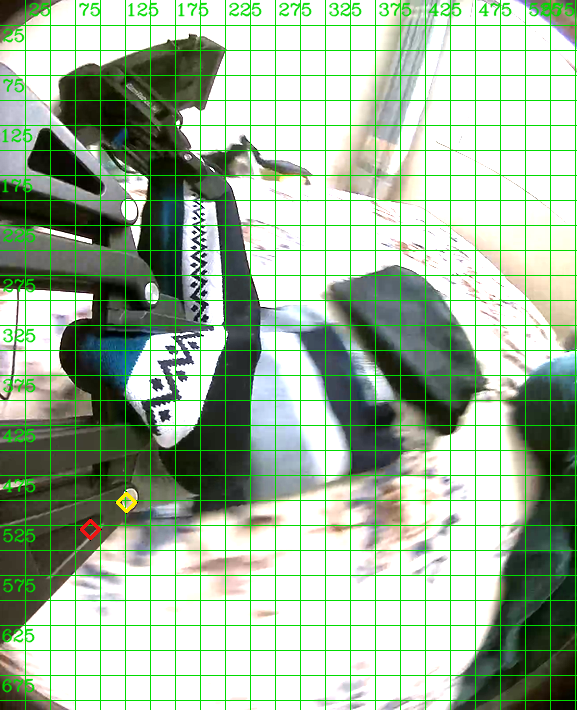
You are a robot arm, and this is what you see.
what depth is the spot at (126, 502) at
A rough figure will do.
0.07 metres
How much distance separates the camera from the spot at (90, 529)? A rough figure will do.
0.05 metres
